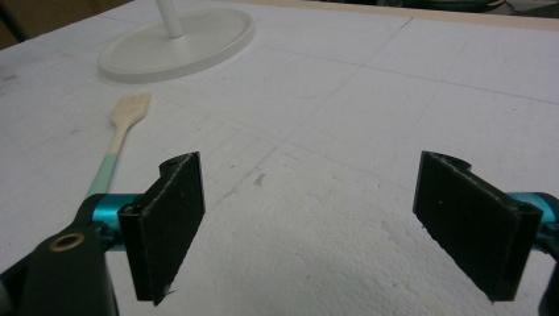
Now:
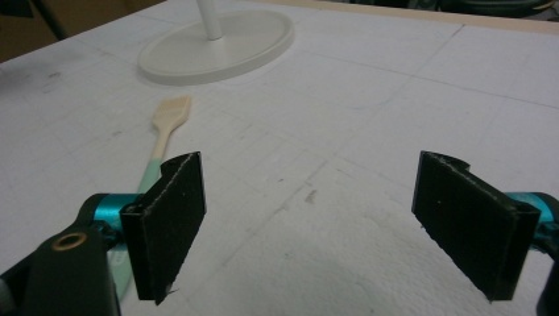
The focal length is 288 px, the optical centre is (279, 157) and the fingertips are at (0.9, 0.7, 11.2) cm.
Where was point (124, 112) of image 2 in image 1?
[82, 111]
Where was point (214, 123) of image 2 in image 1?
[172, 117]
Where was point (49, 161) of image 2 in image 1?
[2, 162]
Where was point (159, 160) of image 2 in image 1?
[115, 154]
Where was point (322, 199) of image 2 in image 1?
[270, 181]
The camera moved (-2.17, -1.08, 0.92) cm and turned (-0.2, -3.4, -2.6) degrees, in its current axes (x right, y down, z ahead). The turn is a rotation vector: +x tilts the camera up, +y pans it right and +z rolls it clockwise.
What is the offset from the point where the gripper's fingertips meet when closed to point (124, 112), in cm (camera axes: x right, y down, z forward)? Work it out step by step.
Match in image 1: (82, 111)
Lens distortion: small
Corrected for the turn = (82, 111) rotated by (0.2, 3.4, 2.6) degrees = (108, 104)
Disparity in x = 108 - 124 = -16 px
Pixels from centre = 108 - 279 = -171 px
Depth = (focal length · move right - pixels from centre · move ahead) / disparity = (288 · (-2.17) - (-171) · 0.92) / (-16) = (-624.96 - (-157.32)) / (-16) = -467.64 / (-16) = 29.2 cm
Right of the camera = (x - centre x) · depth / focal length = (124 - 279) · 29.2 / 288 = -15.7 cm
Down from the camera = (y - centre y) · depth / focal length = (112 - 157) · 29.2 / 288 = -4.6 cm
Offset = (right, down, depth) - fingertips = (-15.7, -4.6, 29.2) - (0.9, 0.7, 11.2) = (-16.6, -5.3, 18.0) cm
Between the fingers? no
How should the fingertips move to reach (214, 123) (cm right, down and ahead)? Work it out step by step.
Match in image 1: (172, 117)
Lens distortion: small
Corrected for the turn = (172, 117) rotated by (0.2, 3.4, 2.6) degrees = (193, 112)
Disparity in x = 193 - 214 = -21 px
Pixels from centre = 193 - 279 = -86 px
Depth = (focal length · move right - pixels from centre · move ahead) / disparity = (288 · (-2.17) - (-86) · 0.92) / (-21) = (-624.96 - (-79.12)) / (-21) = -545.84 / (-21) = 26.0 cm
Right of the camera = (x - centre x) · depth / focal length = (214 - 279) · 26.0 / 288 = -5.9 cm
Down from the camera = (y - centre y) · depth / focal length = (123 - 157) · 26.0 / 288 = -3.1 cm
Offset = (right, down, depth) - fingertips = (-5.9, -3.1, 26.0) - (0.9, 0.7, 11.2) = (-6.8, -3.8, 14.8) cm
Between the fingers? no
